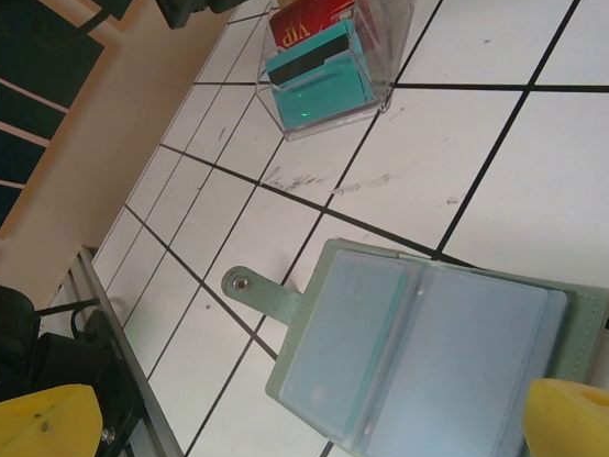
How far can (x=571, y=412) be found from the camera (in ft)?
0.250

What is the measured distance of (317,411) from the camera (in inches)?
8.81

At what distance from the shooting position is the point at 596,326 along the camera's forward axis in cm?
15.7

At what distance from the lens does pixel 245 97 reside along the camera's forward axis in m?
0.477

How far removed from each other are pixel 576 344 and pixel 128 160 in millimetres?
644

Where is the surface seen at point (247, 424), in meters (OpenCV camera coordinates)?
(-0.035, 0.122, 0.265)

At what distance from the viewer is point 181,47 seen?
2.169ft

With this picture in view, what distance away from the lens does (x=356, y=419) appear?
20.5cm

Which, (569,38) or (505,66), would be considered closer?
(569,38)

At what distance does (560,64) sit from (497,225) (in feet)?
0.297

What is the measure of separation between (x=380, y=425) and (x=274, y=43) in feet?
0.969

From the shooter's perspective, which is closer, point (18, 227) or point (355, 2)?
point (355, 2)

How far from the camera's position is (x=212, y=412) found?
293 millimetres

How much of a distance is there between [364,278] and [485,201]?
0.243 ft

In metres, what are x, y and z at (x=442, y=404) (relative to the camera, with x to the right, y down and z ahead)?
(0.058, 0.075, 0.180)

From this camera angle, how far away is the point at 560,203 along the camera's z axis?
191mm

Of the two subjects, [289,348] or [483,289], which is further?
[289,348]
